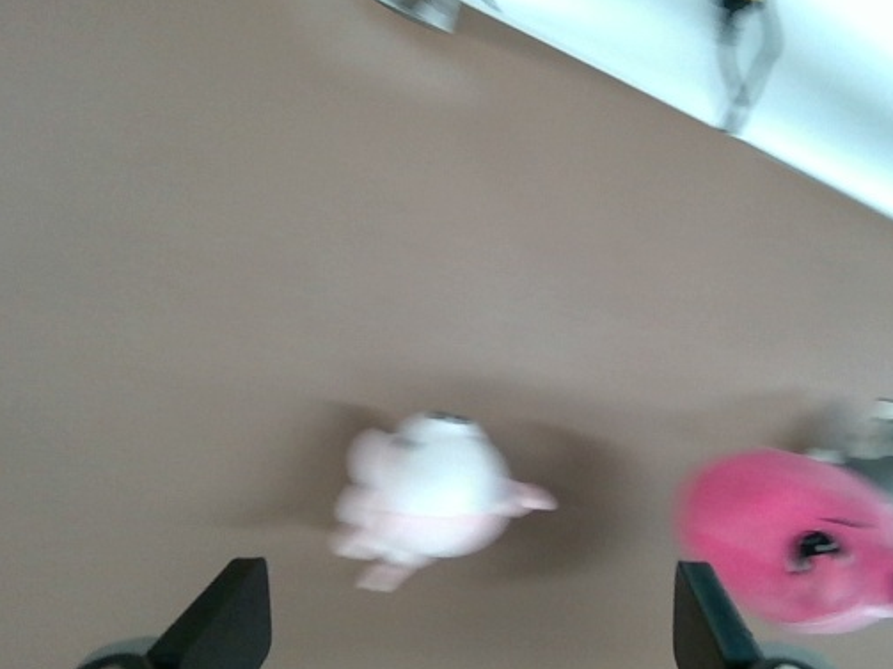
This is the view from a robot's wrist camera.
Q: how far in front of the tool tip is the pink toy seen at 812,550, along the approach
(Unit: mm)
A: 343
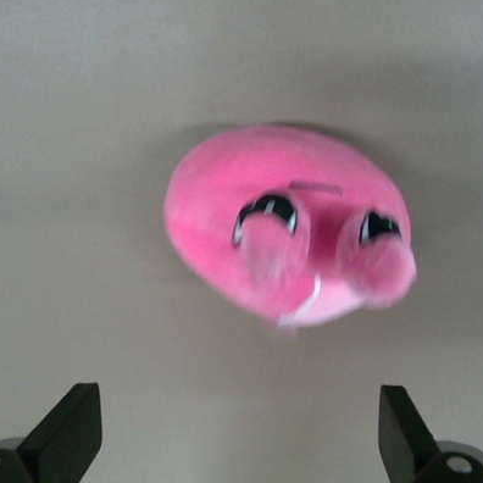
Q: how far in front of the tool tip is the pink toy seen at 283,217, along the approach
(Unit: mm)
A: 94
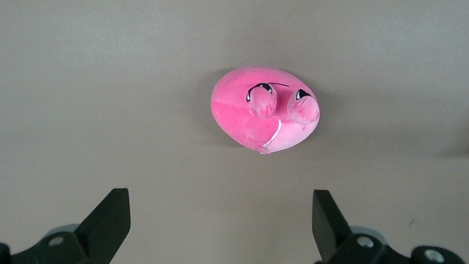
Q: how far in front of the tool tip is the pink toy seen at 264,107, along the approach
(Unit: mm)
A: 272
